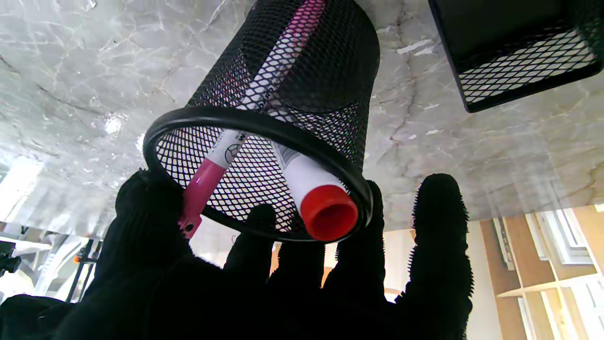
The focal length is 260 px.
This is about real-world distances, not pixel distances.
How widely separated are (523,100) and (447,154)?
7.7 cm

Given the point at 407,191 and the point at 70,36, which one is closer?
the point at 70,36

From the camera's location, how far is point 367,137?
0.235m

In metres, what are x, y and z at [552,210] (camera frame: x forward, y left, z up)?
(0.351, -0.357, -0.052)

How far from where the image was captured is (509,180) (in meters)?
0.284

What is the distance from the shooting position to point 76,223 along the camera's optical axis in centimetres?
65.8

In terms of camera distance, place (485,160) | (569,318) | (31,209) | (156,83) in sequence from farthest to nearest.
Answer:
(31,209), (569,318), (485,160), (156,83)

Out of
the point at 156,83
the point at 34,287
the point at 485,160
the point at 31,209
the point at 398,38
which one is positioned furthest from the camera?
the point at 34,287

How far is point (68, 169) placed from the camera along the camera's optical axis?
352 mm

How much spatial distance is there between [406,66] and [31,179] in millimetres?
543

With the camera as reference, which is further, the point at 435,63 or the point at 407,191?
the point at 407,191

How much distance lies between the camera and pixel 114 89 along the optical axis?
0.667ft

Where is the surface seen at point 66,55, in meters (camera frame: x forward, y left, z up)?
(0.176, 0.159, 0.082)

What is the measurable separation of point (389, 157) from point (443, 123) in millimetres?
63

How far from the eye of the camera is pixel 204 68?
7.00 inches

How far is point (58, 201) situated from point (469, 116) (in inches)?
26.21

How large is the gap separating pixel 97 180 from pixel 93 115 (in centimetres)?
18.7

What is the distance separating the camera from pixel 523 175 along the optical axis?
27.4 cm

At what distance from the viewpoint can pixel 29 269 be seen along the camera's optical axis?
168.2 centimetres

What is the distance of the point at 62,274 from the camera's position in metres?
1.249

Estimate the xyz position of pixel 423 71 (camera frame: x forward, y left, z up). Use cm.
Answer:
(16.7, -8.4, 6.6)

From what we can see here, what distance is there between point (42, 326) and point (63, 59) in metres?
0.258

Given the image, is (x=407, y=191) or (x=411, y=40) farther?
(x=407, y=191)
